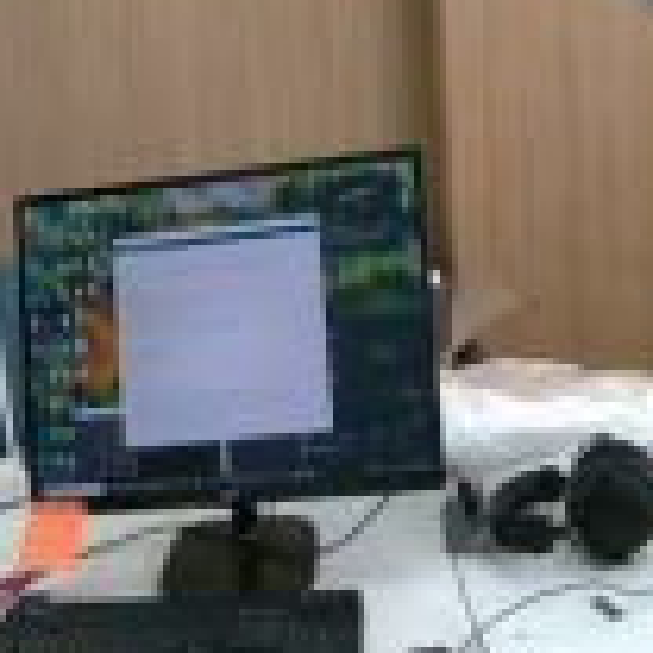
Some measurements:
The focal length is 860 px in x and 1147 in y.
The range from the camera to the spot at pixel <40, 147> is 9.1 ft.
As the crow flies, the spot at pixel <15, 9> to the spot at pixel <40, 147> is 1.2 ft.
Comparing the spot at pixel <568, 637> and the spot at pixel <536, 153>, the smaller distance from the camera belongs to the spot at pixel <568, 637>.
